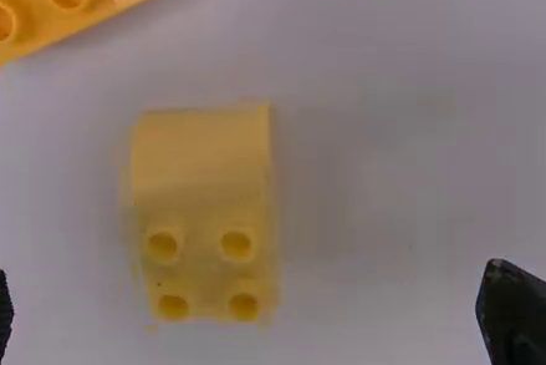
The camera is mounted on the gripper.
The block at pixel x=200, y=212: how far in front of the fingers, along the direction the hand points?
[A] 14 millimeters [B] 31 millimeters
[A] 14 millimeters
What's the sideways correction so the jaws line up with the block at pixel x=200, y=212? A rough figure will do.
9 millimeters to the left
